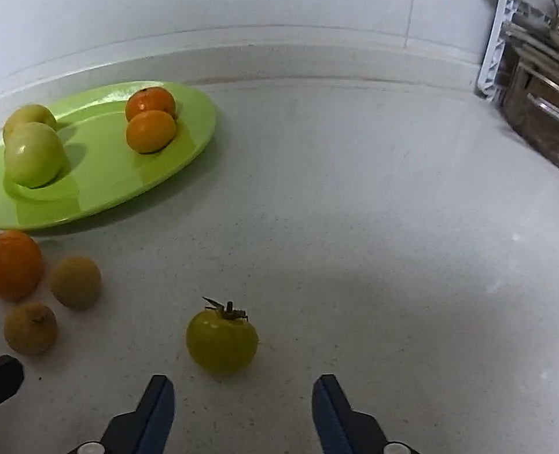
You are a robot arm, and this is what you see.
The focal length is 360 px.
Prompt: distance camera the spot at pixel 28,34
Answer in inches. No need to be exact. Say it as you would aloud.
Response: Eleven inches

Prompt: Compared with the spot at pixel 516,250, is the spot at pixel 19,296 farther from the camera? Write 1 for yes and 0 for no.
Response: 0

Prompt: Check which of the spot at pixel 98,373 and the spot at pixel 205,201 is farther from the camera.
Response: The spot at pixel 205,201

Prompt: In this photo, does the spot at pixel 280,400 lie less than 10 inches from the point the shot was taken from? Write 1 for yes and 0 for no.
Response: 1

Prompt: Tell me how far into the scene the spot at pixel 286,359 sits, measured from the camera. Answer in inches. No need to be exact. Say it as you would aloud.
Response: Six inches

